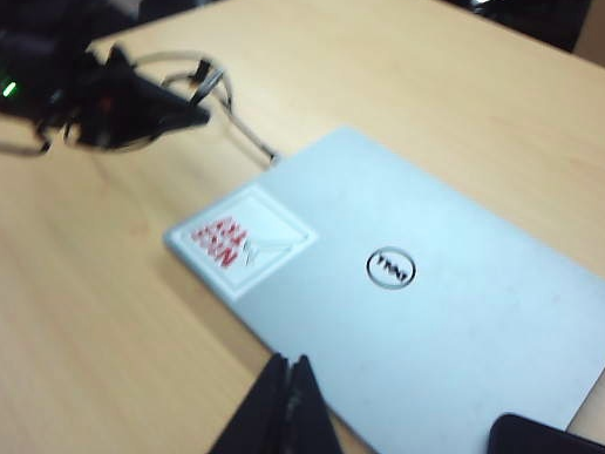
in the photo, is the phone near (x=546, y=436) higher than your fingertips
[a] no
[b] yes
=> [a]
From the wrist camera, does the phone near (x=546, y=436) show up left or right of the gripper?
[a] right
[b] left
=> [a]
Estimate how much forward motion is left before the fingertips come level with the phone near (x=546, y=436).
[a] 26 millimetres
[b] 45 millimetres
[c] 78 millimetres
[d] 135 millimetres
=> [d]
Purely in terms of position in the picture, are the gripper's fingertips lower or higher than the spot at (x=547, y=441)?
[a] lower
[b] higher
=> [b]
